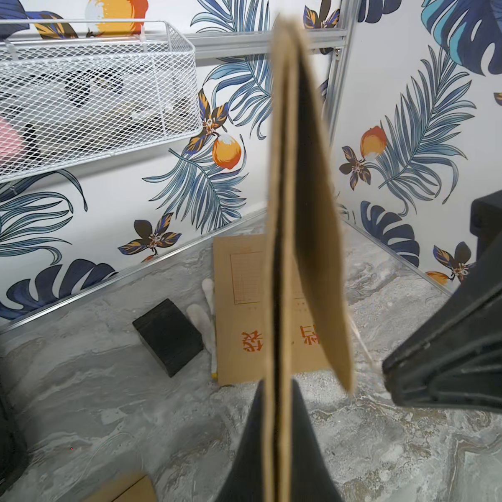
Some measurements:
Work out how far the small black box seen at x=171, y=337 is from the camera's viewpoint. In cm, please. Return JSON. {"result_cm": 46.1}
